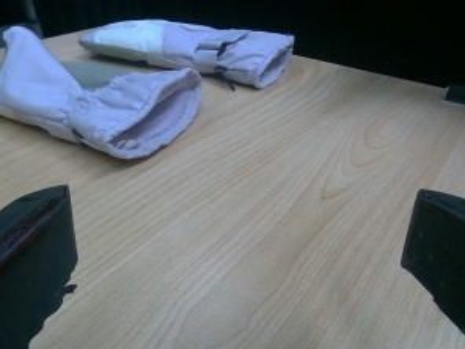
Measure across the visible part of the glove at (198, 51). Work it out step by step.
Real size ≈ 24.0 cm
Edge pixels: (83, 37), (287, 63)
Size in pixels = √((287 - 83)² + (63 - 37)²) = 206 px
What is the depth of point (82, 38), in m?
0.405
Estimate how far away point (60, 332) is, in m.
0.137
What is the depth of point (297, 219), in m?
0.191
